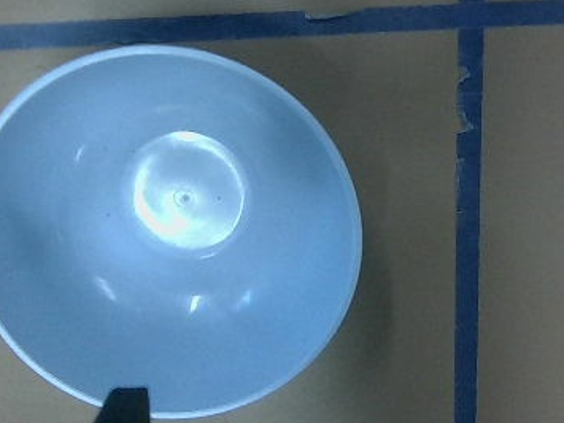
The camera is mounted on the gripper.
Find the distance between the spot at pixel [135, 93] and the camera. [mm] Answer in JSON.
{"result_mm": 270}

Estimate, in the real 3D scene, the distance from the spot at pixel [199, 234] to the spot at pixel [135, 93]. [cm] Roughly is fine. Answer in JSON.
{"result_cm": 7}

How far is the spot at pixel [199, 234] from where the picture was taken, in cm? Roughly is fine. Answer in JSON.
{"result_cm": 31}

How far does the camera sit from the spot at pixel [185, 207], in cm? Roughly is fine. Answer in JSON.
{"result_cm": 31}

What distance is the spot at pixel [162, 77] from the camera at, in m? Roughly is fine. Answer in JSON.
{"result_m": 0.26}

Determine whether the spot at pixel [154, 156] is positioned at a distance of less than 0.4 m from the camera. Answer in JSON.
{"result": true}

